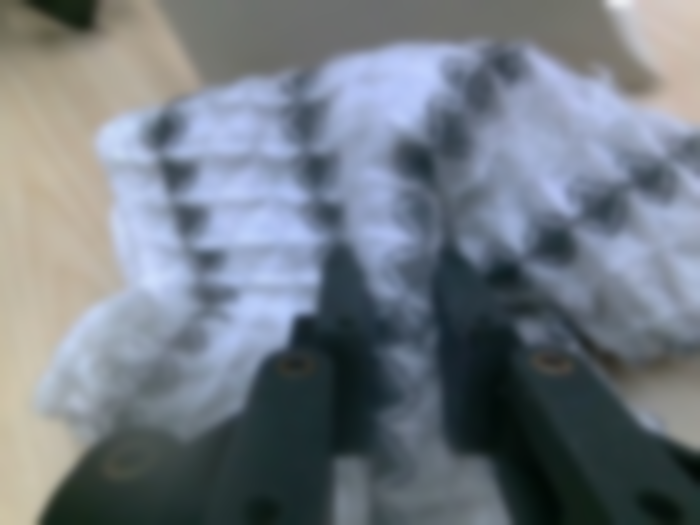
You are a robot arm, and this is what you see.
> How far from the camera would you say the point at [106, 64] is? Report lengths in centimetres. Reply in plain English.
Measured from the camera, the point at [106, 64] is 18.6 cm away.
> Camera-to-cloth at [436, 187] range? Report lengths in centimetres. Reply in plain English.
From the viewpoint of this photo, the cloth at [436, 187] is 9.7 cm away.
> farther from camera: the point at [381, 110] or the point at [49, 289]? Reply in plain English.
Of the point at [381, 110] and the point at [49, 289], the one sitting further away is the point at [49, 289].
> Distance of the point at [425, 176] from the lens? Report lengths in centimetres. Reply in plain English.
Relative to the camera, the point at [425, 176] sits at a depth of 9.4 cm.
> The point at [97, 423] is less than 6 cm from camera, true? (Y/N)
N
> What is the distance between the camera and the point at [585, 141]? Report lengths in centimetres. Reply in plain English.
The z-distance from the camera to the point at [585, 141] is 9.2 cm.
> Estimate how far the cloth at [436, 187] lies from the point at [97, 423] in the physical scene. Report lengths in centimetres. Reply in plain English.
The vector from the point at [97, 423] to the cloth at [436, 187] has a length of 8.3 cm.
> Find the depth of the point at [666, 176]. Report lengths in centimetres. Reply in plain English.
The point at [666, 176] has a depth from the camera of 8.4 cm.
